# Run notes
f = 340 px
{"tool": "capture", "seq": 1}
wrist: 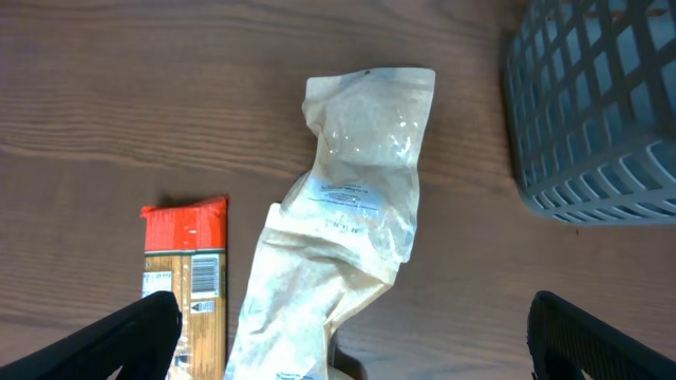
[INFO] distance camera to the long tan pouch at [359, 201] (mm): 333
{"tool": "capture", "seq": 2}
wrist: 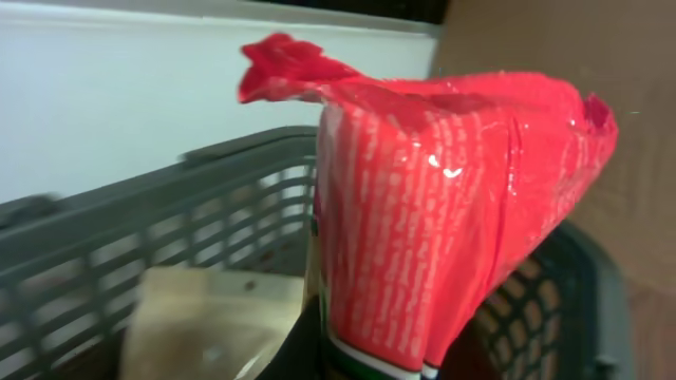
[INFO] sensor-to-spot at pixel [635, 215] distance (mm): 669
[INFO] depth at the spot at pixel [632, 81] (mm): 611
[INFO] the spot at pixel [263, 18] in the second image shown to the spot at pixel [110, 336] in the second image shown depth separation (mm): 170
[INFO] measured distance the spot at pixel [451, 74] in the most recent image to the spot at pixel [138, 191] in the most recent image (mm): 733
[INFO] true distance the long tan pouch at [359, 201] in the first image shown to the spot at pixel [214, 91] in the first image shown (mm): 242
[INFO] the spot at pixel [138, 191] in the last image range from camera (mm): 240
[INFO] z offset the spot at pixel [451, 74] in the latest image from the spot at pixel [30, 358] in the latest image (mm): 579
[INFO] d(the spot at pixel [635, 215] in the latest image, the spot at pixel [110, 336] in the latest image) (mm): 863
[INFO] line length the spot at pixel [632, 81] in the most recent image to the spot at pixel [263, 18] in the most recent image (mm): 648
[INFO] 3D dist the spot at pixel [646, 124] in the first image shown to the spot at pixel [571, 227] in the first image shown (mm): 225
